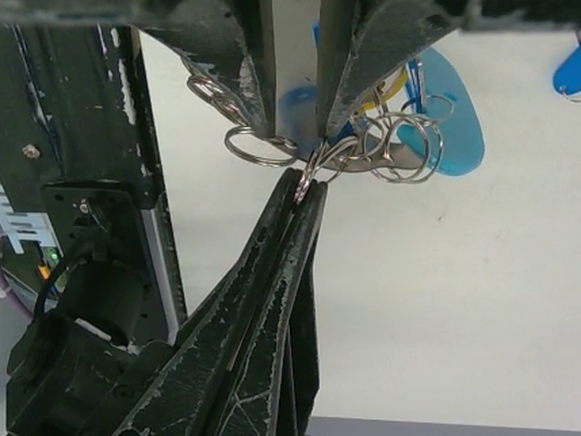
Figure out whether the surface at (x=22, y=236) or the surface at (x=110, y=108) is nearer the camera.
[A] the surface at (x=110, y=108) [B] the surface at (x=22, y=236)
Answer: A
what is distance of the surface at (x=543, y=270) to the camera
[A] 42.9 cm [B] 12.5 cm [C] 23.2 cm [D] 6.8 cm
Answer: A
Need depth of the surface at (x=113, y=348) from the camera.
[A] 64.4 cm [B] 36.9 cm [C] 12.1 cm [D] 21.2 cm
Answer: B
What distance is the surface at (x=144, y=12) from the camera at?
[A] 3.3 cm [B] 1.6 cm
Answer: A
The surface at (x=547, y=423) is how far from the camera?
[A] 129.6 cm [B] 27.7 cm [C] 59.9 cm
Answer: C
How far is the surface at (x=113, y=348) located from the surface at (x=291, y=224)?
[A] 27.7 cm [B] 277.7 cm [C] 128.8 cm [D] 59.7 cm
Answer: A
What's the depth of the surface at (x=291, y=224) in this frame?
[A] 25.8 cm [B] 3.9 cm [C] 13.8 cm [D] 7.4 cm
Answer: C
